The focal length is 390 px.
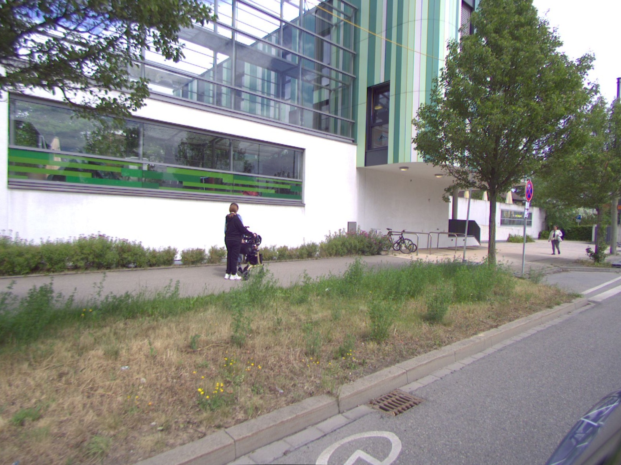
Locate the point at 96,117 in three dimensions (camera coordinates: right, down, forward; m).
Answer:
(-2.59, -1.34, 4.47)

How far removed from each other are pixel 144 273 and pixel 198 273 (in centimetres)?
120

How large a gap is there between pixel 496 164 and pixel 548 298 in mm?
3280

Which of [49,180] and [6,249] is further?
[49,180]

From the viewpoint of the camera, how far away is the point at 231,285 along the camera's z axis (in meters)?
7.74

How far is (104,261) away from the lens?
8445mm

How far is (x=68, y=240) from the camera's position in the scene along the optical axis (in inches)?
361

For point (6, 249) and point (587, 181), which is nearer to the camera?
point (6, 249)

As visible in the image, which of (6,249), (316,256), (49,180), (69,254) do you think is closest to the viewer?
(6,249)

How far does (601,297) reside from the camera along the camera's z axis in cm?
919

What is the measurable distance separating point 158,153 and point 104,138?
29.6ft

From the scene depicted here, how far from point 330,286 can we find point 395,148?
31.6 feet

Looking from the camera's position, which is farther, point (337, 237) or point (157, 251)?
point (337, 237)

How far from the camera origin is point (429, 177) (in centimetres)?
2086

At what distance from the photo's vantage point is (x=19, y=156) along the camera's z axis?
337 inches

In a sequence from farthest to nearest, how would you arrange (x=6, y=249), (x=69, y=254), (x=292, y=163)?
(x=292, y=163) > (x=69, y=254) > (x=6, y=249)

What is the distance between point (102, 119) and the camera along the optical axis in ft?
14.7

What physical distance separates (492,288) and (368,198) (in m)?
9.45

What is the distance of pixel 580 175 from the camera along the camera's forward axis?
16317mm

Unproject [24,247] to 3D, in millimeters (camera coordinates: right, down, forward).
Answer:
(-5891, 306, 7543)

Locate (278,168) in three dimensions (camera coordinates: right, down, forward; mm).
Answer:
(-1297, -2508, 15678)

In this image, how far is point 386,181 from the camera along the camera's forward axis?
18.3m

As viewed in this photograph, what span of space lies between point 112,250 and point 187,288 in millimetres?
2696
